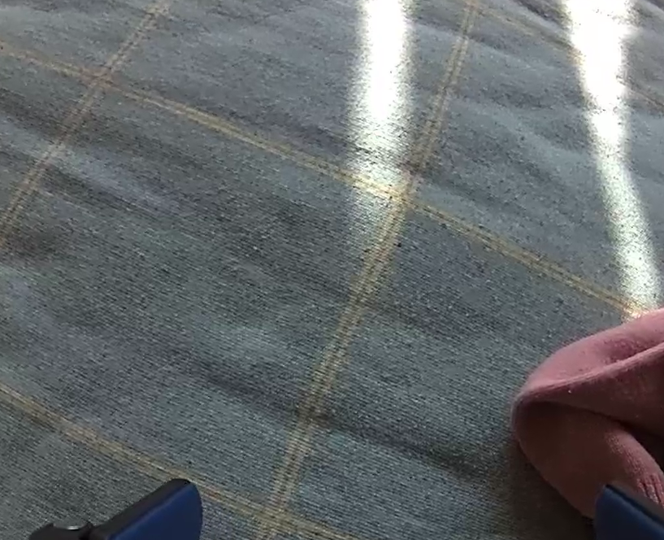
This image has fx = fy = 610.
### Depth of the green blanket at (245, 202) from the viewer? Answer in a sentence.
The camera is 265mm from the green blanket at (245, 202).

### Range to the surface at (159, 375)? Answer in a sentence.
Its depth is about 235mm.

### How far is the surface at (87, 10) beyond the surface at (305, 539) as seen from the camera? Tell me briefly.
68mm behind.

### Compute the depth of the surface at (188, 326) in camera coordinates. Tell me briefly.
Somewhere near 244mm.

### Which object has the greater depth, the surface at (455, 213) or the surface at (169, 532)? Answer in a sentence.
The surface at (455, 213) is the farther one.

### Find the depth of the surface at (275, 155). Tell me briefly.
Approximately 275mm.

### How much is the distance from the green blanket at (245, 202) to the surface at (87, 10)? Answer in a sentence.
It comes to 150mm.

